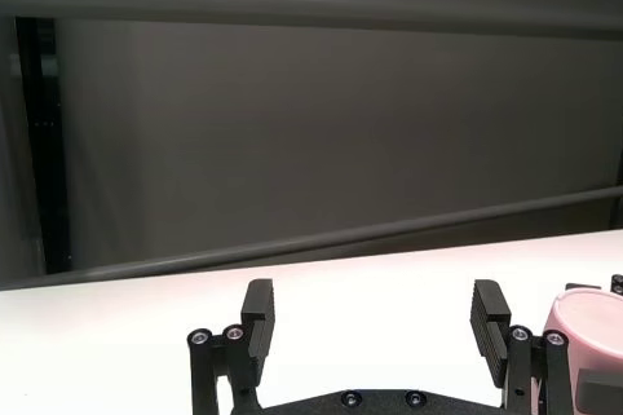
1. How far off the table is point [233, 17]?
213 millimetres
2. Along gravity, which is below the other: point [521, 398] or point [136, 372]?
point [136, 372]
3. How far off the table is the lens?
219 millimetres
